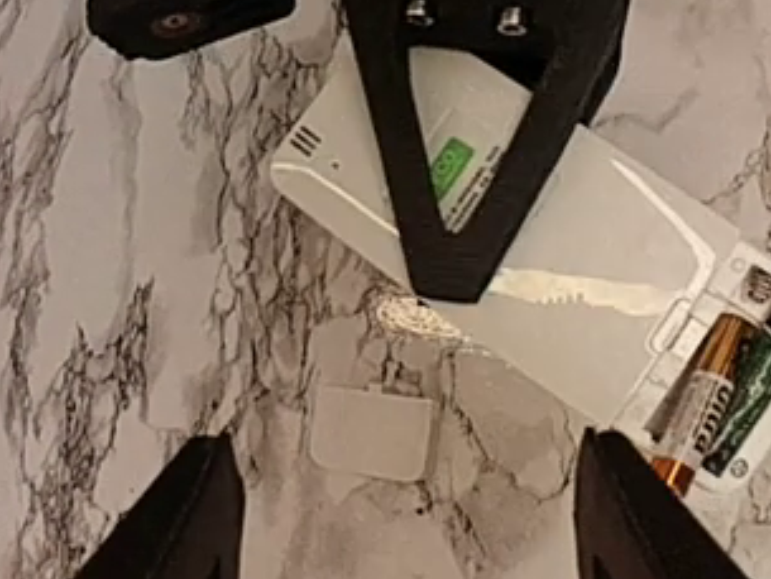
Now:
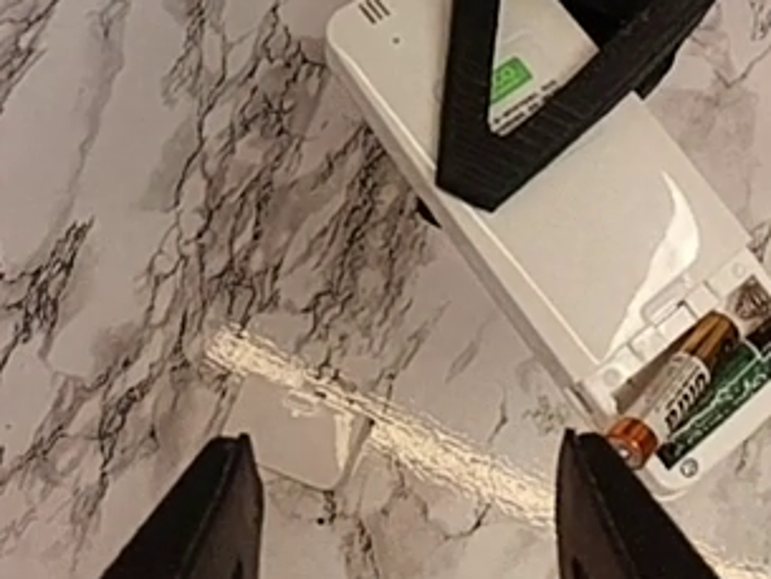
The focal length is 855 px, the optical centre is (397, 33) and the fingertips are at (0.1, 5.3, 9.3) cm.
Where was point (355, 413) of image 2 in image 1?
[426, 399]
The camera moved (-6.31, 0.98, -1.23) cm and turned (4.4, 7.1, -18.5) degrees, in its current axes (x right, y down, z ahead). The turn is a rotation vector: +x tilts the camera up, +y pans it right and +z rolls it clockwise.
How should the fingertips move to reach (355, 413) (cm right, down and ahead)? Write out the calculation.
In image 1: (426, 399)
Lens distortion: noticeable, but triangulation still works here
Corrected for the turn = (426, 399) rotated by (-4.4, -7.1, 18.5) degrees = (186, 456)
Parallax in x = 186 − 355 = -169 px
Pixels from centre = 186 − 397 = -211 px
Depth = (focal length × move right − pixels from centre × move ahead) / parallax = (855 × (-6.31) − (-211) × (-1.23)) / (-169) = (-5395.05 − 259.53) / (-169) = -5654.58 / (-169) = 33.5 cm
Right of the camera ≈ -1.8 cm
Down from the camera ≈ 16.0 cm
From the fingertips = (right, down, depth) − fingertips = (-1.8, 16.0, 33.5) − (0.1, 5.3, 9.3) = (-1.9, 10.7, 24.2) cm
Is that point where the fingertips would close? no
